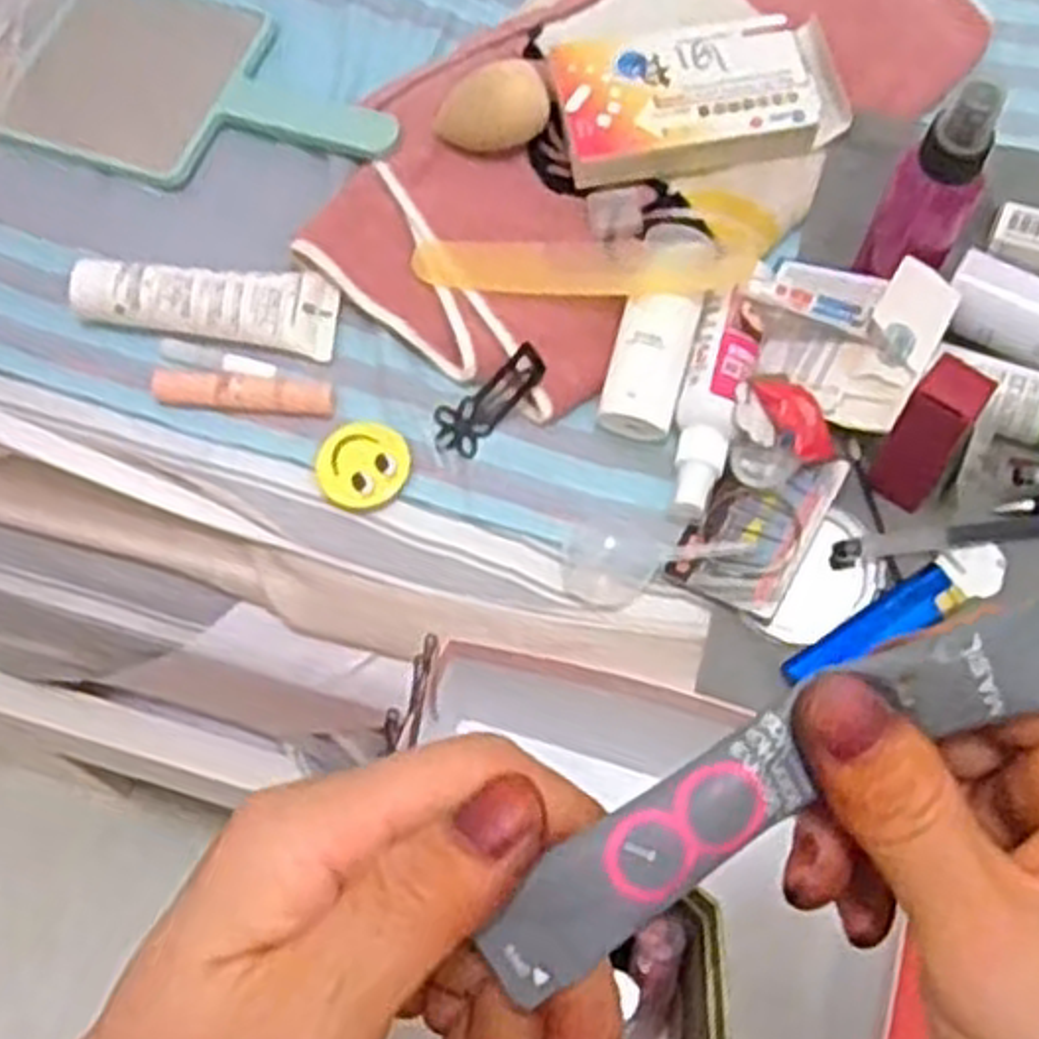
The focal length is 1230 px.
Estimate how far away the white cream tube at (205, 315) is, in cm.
58.2
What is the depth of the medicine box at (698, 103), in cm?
60.8
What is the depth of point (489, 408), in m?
0.563
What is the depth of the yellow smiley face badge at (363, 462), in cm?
56.6
